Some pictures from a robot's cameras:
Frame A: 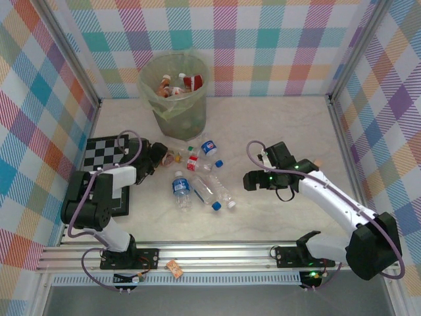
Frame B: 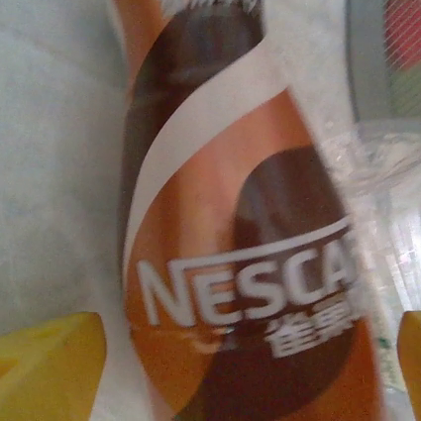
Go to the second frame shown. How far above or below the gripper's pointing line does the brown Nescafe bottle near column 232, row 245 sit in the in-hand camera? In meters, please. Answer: Up 0.03 meters
